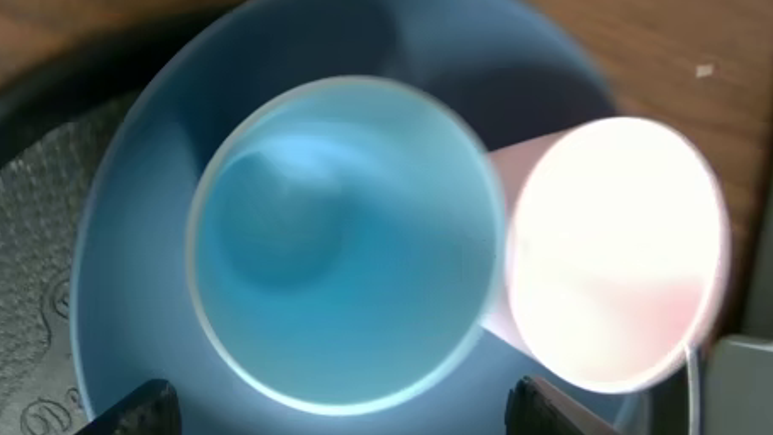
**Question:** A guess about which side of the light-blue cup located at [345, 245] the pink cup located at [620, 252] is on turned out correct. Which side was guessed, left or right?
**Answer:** right

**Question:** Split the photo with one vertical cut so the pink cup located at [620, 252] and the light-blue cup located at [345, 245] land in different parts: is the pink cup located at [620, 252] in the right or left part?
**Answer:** right

